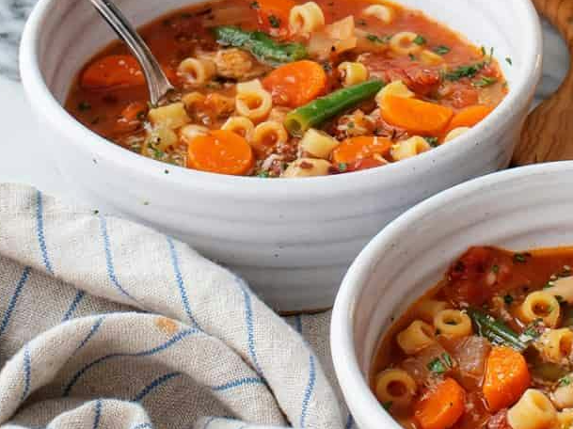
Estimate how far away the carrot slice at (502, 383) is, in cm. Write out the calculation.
Edges: (498, 346), (498, 411)
True size ≈ 7.5 cm
Apparent size = 411 - 346 = 65 px
Focal length ≈ 1560 px
Distance from the camera = focal length × true size / apparent size = 1560 × 7.5 / 65 = 180.0 cm
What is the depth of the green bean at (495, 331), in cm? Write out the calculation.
Edges: (466, 312), (530, 345)
True size ≈ 8.6 cm
Apparent size = √((530 - 466)² + (345 - 312)²) = 72 px
Distance from the camera = focal length × true size / apparent size = 1560 × 8.6 / 72 = 186.3 cm
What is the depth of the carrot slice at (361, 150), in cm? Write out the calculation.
Edges: (332, 152), (389, 152)
True size ≈ 8.0 cm
Apparent size = 389 - 332 = 57 px
Distance from the camera = focal length × true size / apparent size = 1560 × 8.0 / 57 = 218.9 cm
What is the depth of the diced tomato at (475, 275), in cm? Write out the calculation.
Edges: (499, 248), (459, 299)
True size ≈ 8.2 cm
Apparent size = √((499 - 459)² + (299 - 248)²) = 65 px
Distance from the camera = focal length × true size / apparent size = 1560 × 8.2 / 65 = 196.8 cm
